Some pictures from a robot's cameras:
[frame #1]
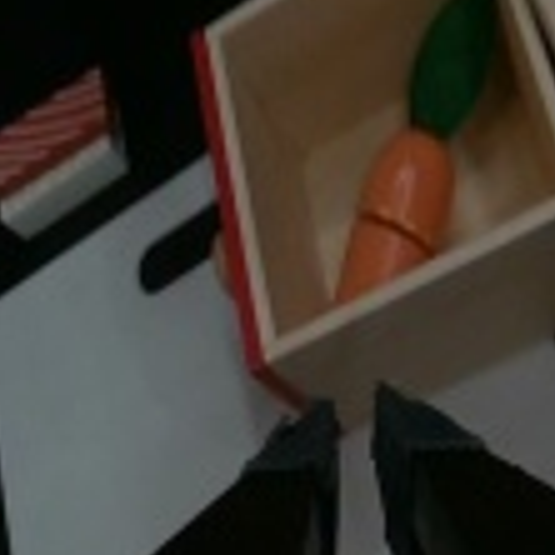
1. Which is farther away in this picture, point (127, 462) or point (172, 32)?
point (172, 32)
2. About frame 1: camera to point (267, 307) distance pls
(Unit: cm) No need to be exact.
about 29 centimetres
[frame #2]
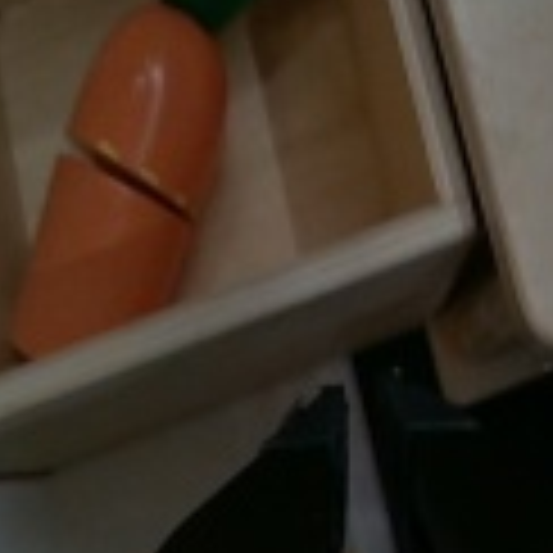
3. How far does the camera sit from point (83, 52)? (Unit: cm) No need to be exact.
about 22 centimetres
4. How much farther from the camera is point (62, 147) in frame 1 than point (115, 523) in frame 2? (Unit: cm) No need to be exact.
24 centimetres
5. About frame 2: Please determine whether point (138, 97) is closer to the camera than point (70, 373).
nope
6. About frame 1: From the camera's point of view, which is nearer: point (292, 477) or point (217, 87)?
point (292, 477)
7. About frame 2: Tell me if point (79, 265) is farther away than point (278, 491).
yep
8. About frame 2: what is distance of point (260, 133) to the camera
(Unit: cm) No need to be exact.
about 22 centimetres
